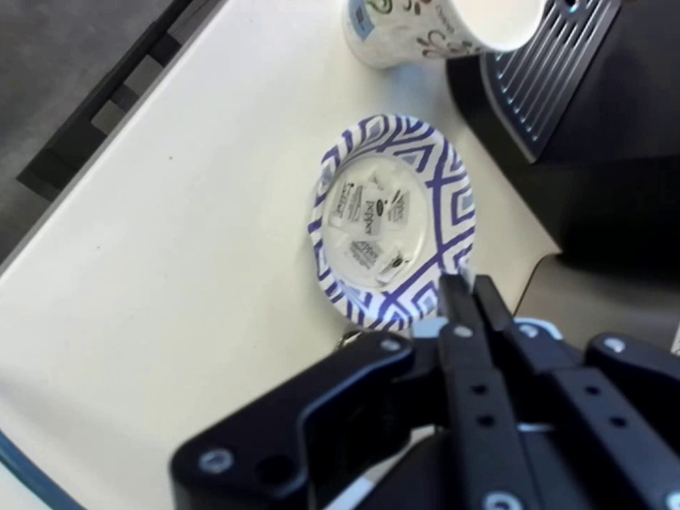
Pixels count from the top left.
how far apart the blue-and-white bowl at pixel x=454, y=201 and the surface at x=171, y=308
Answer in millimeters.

Roughly 219 mm.

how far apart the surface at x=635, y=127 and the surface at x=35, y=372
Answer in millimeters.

Roughly 424 mm.

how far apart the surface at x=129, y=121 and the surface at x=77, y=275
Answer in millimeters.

Roughly 89 mm.

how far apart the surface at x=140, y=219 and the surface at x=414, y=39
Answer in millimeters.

Roughly 194 mm.

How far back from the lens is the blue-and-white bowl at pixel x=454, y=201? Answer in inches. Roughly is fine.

Approximately 16 in.

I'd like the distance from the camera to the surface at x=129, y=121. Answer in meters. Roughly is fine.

The camera is 0.30 m from the surface at x=129, y=121.

